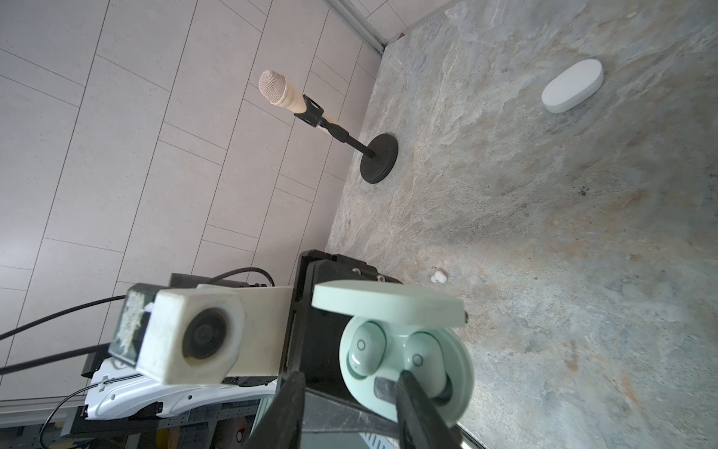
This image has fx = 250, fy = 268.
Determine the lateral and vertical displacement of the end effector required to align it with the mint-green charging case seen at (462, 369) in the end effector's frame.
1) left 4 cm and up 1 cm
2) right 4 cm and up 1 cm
2) right 4 cm and up 1 cm
